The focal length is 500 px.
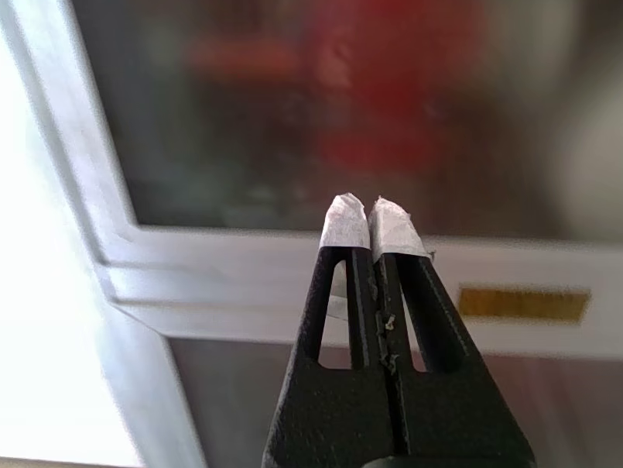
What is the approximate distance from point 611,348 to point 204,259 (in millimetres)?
294

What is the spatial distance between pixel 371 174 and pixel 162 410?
314 mm

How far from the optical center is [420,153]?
28.8 cm

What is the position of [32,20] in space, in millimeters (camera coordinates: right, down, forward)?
(-149, -114, 267)

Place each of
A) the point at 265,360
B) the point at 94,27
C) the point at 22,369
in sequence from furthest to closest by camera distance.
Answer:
the point at 22,369
the point at 265,360
the point at 94,27

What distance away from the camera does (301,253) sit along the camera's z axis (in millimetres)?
339

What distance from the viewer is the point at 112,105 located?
0.959 ft

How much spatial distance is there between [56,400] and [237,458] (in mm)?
550

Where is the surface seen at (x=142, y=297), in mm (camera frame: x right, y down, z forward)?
(-130, 49, 382)

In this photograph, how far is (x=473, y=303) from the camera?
327mm

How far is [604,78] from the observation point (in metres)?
0.252

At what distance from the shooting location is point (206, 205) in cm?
32.8

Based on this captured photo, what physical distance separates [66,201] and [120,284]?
0.077 metres

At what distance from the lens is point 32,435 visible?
985 mm

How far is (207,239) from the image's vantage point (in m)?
0.344

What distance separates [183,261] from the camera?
35.8cm

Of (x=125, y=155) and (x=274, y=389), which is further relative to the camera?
(x=274, y=389)

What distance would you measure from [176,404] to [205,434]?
53mm

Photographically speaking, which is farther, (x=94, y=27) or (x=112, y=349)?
(x=112, y=349)

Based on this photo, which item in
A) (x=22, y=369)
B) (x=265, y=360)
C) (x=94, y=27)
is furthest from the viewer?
(x=22, y=369)

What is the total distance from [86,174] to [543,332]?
322mm

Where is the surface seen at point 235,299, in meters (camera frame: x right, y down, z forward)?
(-0.056, 0.048, 0.371)
